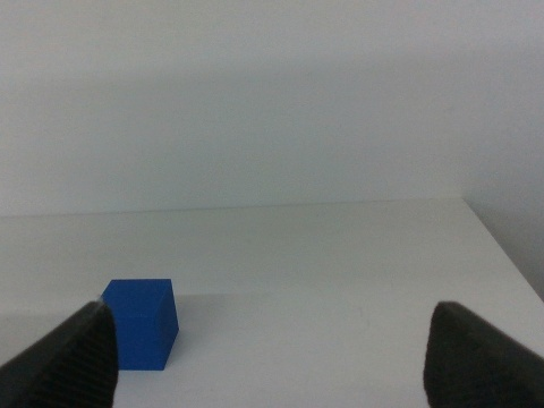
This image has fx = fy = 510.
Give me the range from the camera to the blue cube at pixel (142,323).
14.4 inches.
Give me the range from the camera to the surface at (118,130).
24.4 inches.
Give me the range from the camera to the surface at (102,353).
4.2 inches.
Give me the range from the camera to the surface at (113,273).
20.5 inches.
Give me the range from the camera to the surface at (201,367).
15.1 inches.
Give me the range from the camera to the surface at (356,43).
22.8 inches.
